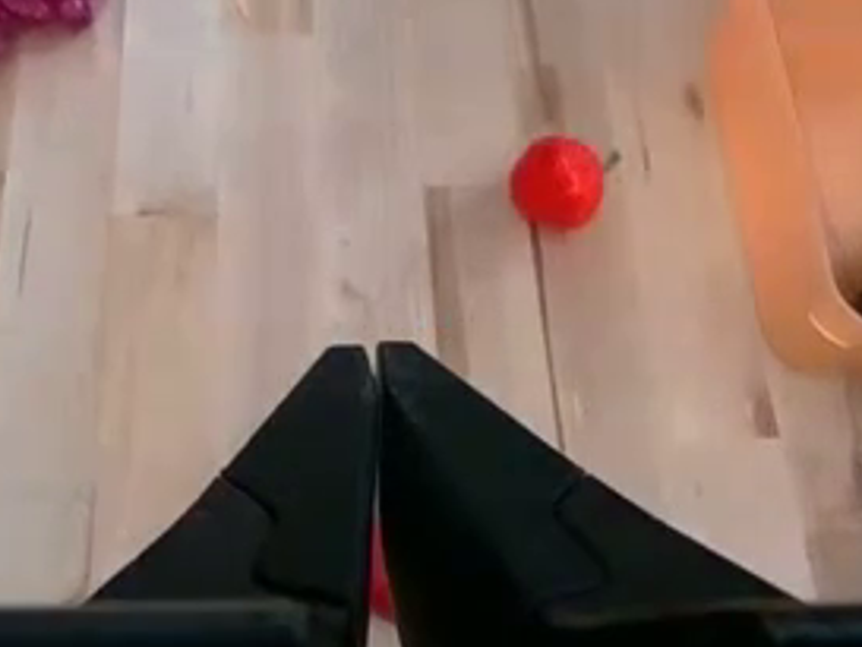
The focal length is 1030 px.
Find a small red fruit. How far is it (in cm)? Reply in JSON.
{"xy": [557, 175], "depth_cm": 40.7}
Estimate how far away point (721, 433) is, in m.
0.40
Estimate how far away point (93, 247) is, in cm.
42.2
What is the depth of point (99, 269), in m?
0.42
